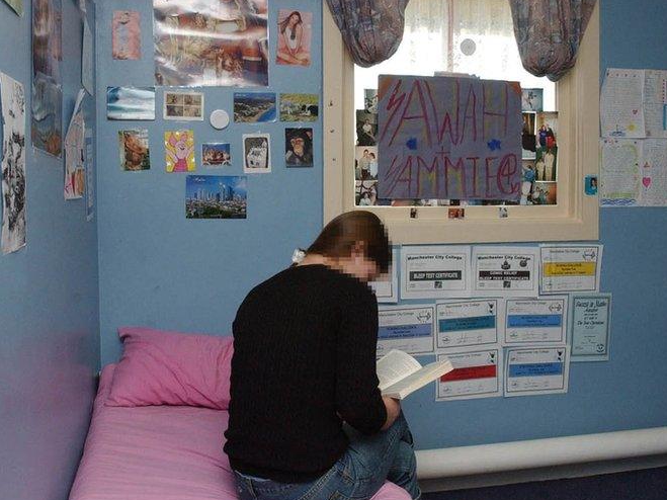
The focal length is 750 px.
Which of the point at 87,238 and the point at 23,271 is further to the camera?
the point at 87,238

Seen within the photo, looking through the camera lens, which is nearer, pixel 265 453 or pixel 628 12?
pixel 265 453

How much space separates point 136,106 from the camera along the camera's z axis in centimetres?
271

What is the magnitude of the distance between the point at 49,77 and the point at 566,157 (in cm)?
213

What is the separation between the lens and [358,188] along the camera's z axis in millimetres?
2980

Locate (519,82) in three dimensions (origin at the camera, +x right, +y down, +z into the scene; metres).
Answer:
(0.76, -0.69, 3.06)

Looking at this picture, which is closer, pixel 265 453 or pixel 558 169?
pixel 265 453

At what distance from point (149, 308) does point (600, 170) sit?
6.22ft

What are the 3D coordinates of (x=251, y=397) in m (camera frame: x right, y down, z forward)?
(-0.19, 0.35, 1.76)

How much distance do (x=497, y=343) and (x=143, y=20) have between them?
6.05ft

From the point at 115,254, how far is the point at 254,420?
122 centimetres

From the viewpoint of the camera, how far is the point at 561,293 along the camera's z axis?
309 cm

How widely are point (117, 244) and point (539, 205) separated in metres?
1.70

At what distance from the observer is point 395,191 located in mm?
2967

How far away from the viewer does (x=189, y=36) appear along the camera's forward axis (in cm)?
274

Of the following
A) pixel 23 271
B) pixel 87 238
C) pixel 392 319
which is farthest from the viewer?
pixel 392 319

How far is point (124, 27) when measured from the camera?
2.69 metres

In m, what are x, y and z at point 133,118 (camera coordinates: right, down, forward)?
(-0.72, -0.47, 2.71)

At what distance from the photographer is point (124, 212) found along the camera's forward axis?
273 cm

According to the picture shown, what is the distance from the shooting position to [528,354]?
122 inches

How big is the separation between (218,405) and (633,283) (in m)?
1.83

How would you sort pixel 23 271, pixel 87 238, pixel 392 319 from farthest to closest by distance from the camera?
pixel 392 319, pixel 87 238, pixel 23 271

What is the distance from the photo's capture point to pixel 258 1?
9.12ft
